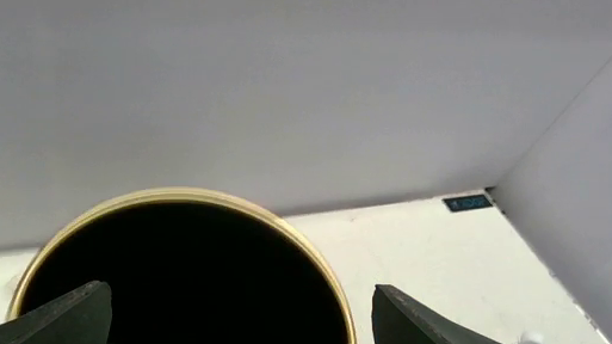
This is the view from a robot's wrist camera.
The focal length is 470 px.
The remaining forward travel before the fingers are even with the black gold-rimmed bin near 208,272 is 6 in.
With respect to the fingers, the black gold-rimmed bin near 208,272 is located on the left.
